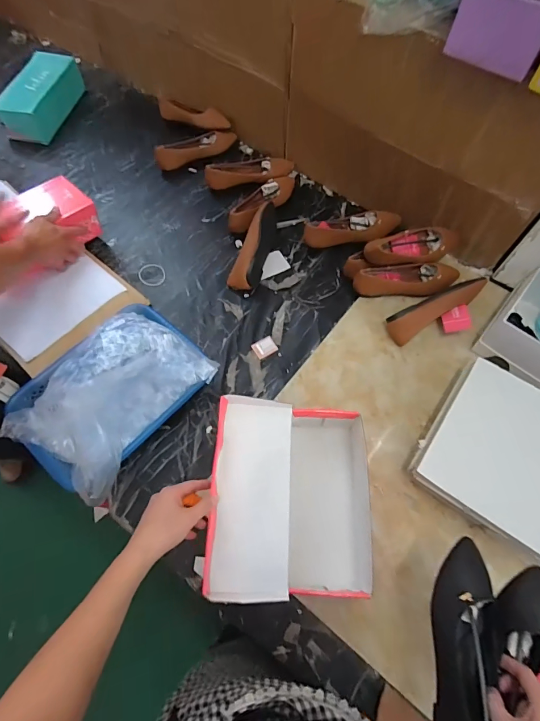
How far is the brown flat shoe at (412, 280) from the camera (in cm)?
86.7
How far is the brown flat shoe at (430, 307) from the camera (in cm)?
82.5
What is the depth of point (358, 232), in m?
0.91
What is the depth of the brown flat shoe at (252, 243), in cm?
91.5
